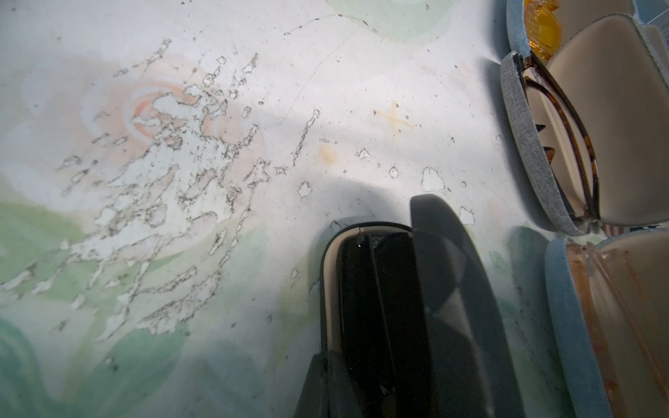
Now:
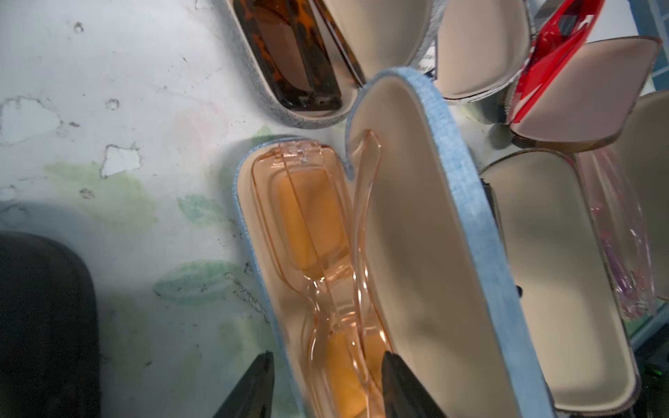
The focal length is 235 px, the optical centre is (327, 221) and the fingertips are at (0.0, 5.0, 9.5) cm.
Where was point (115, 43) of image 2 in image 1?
[465, 152]
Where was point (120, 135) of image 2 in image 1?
[466, 202]
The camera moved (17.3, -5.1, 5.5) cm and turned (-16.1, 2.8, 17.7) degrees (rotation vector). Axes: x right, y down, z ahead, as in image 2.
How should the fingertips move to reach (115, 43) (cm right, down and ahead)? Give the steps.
In image 1: (465, 152)
Lens distortion: small
Without the rotation = (465, 152) rotated by (16.1, -2.8, -17.7) degrees = (429, 30)
Disparity in x = 429 - 115 = 314 px
Pixels from centre = 429 - 327 = 102 px
Depth = (focal length · move right - pixels from centre · move ahead) / disparity = (235 · 17.3 - 102 · 5.5) / 314 = (4065.5 - 561) / 314 = 3504.5 / 314 = 11.2 cm
Right of the camera ≈ -10.1 cm
Down from the camera ≈ -8.0 cm
Offset = (right, down, depth) - fingertips = (-10.1, -8.0, 11.2) - (0.0, 5.0, 9.5) = (-10.1, -13.0, 1.7) cm
Is that point where the fingertips would close? no
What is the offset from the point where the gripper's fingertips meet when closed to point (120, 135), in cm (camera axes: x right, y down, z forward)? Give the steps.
In image 1: (466, 202)
Lens distortion: small
Without the rotation = (466, 202) rotated by (16.1, -2.8, -17.7) degrees = (439, 91)
Disparity in x = 439 - 120 = 319 px
Pixels from centre = 439 - 327 = 112 px
Depth = (focal length · move right - pixels from centre · move ahead) / disparity = (235 · 17.3 - 112 · 5.5) / 319 = (4065.5 - 616) / 319 = 3449.5 / 319 = 10.8 cm
Right of the camera ≈ -9.5 cm
Down from the camera ≈ -3.7 cm
Offset = (right, down, depth) - fingertips = (-9.5, -3.7, 10.8) - (0.0, 5.0, 9.5) = (-9.5, -8.7, 1.3) cm
Is that point where the fingertips would close? no
